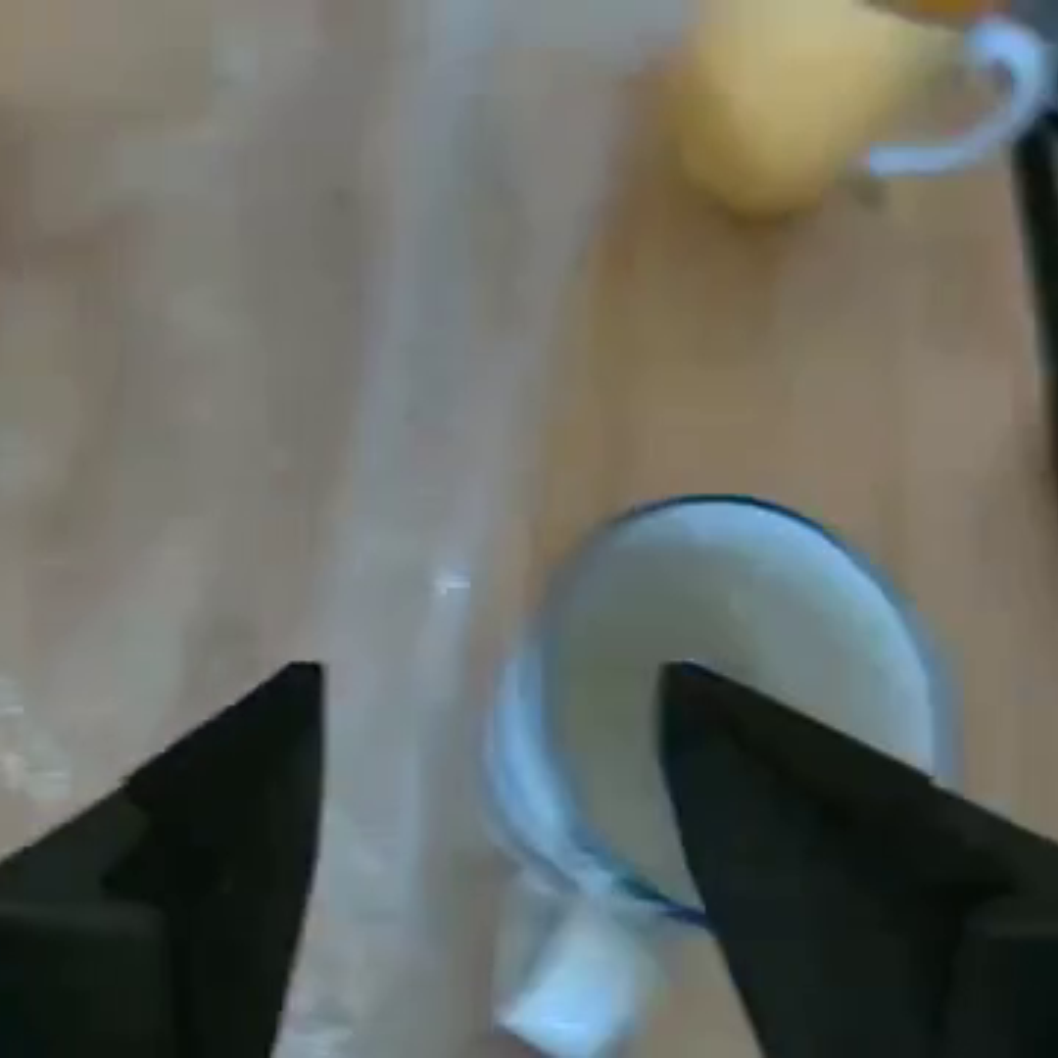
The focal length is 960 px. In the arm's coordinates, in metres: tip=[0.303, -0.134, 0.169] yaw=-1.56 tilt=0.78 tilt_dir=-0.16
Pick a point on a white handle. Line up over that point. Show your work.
White handle: at (1003, 45)
Spot straight below the gripper: (343, 852)
Gap right in the picture ≈ 0.203 m
Gap up in the picture ≈ 0.249 m
Picture right, in the arm's axes = (cos(yaw), sin(yaw)) = (cos(-1.56), sin(-1.56)) = (0.011, -1.000)
Picture up, in the arm's axes = (-sin(yaw), cos(yaw)) = (1.000, 0.011)
Move = gap right × picture right + gap up × picture up = 0.203 × (0.011, -1.000) + 0.249 × (1.000, 0.011) = (0.251, -0.200) m
Goal = tip + move = (0.303, -0.134) + (0.251, -0.200) = (0.554, -0.334) m
Distance to move = √(0.251² + (-0.200)²) = 0.321 m
Already lined up (within 0.02 m)? 0.321 ≥ 0.02, so no
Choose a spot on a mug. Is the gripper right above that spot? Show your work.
Mug: at (800, 74)
Spot straight below the gripper: (343, 852)
Gap right in the picture ≈ 0.137 m
Gap up in the picture ≈ 0.239 m
Picture right, in the arm's axes = (cos(yaw), sin(yaw)) = (cos(-1.56), sin(-1.56)) = (0.011, -1.000)
Picture up, in the arm's axes = (-sin(yaw), cos(yaw)) = (1.000, 0.011)
Move = gap right × picture right + gap up × picture up = 0.137 × (0.011, -1.000) + 0.239 × (1.000, 0.011) = (0.241, -0.134) m
Goal = tip + move = (0.303, -0.134) + (0.241, -0.134) = (0.544, -0.268) m
Distance to move = √(0.241² + (-0.134)²) = 0.276 m
Lined up (within 0.02 m)? 0.276 ≥ 0.02, so no
